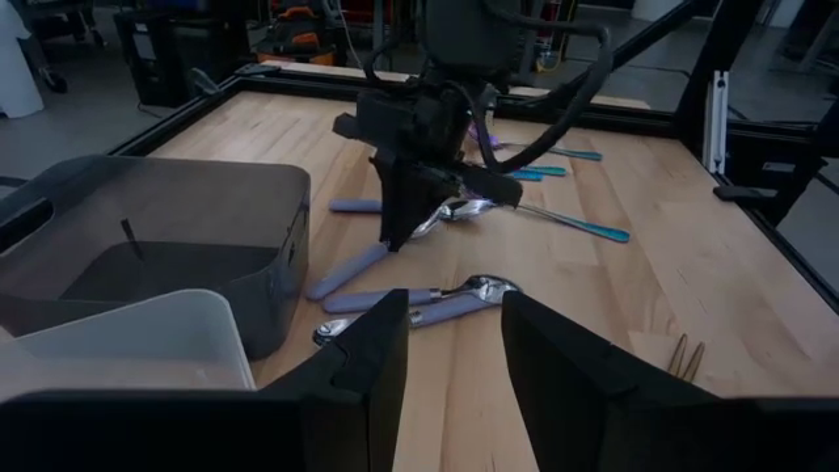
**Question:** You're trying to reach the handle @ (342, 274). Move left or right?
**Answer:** left

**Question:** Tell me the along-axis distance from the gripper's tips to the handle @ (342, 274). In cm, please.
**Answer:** roughly 23.4 centimeters

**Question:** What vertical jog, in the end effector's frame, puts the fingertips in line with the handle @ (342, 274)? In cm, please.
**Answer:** down 9.6 centimeters

